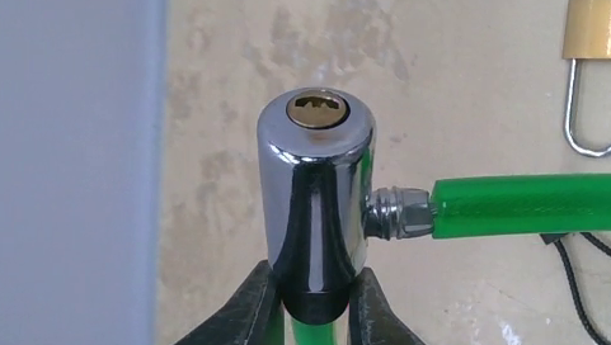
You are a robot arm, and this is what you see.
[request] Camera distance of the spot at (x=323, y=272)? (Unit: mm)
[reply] 110
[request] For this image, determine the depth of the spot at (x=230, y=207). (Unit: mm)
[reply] 622
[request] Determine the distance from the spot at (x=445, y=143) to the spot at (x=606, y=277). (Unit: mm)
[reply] 162
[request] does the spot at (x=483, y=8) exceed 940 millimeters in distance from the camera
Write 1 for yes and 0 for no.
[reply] 0
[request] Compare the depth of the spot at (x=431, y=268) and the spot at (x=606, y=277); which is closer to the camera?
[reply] spot at (x=606, y=277)
